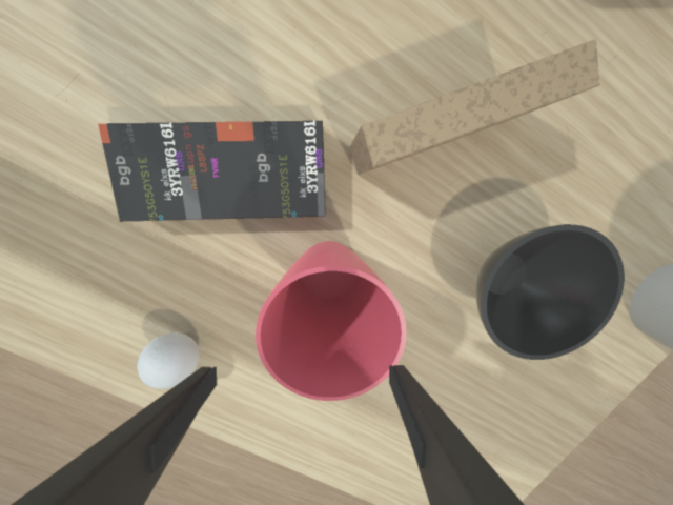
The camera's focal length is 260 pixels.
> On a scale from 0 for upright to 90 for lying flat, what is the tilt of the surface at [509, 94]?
90°
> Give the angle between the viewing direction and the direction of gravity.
14°
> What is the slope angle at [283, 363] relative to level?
88°
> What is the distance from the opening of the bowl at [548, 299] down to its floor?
4.9 cm
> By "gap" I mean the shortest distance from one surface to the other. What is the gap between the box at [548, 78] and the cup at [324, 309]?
4.9 cm
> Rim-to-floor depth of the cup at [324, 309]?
10.1 cm
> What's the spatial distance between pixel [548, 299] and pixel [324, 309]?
18.7 cm
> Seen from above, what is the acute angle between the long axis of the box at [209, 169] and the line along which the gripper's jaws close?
2°
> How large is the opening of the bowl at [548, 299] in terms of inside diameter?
9.3 cm
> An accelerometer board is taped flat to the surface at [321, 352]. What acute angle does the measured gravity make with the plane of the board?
5°
